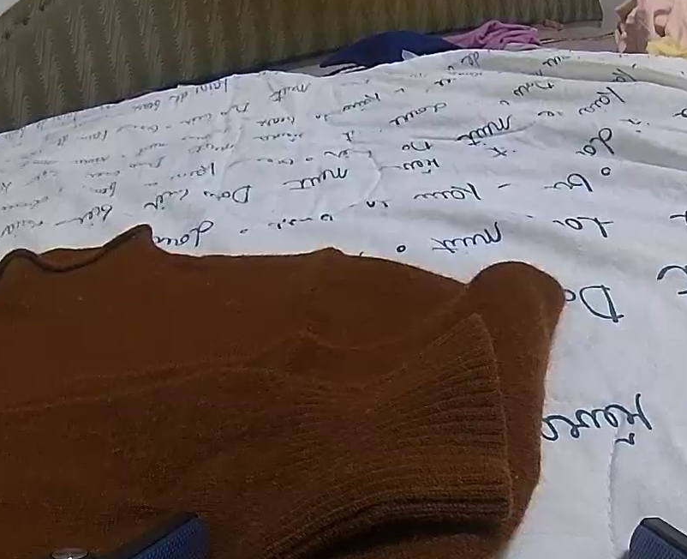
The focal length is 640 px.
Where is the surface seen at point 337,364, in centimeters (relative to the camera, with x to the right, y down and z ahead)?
(-0.2, 2.8, 20.7)

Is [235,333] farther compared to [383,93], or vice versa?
[383,93]

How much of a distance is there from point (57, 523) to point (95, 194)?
0.36 metres

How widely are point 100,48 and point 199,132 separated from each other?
84.0 centimetres

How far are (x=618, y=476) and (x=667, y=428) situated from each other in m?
0.02

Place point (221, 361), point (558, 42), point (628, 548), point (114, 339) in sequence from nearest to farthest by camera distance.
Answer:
point (628, 548)
point (221, 361)
point (114, 339)
point (558, 42)

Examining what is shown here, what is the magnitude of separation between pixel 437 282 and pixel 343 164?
20.0cm

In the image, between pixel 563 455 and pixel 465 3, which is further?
pixel 465 3

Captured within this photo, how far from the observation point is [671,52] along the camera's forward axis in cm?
69.8

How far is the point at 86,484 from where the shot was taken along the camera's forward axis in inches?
6.42

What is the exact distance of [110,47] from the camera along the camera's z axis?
1253mm

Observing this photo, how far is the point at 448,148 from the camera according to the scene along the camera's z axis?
0.43 m

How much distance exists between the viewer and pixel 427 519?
11.7 centimetres

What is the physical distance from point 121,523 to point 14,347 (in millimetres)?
145

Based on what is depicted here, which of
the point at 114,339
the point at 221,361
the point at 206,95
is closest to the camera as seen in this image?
the point at 221,361

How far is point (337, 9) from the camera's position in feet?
5.04

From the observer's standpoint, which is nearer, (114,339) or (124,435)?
(124,435)

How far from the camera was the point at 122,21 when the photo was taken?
125.0 cm

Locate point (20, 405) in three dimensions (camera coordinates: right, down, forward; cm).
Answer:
(-12.1, 4.2, 21.2)

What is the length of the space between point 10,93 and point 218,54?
0.48m

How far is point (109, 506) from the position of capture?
0.504ft

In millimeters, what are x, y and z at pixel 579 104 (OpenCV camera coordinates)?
(183, -145, 474)

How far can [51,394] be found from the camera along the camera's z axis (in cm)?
21.6
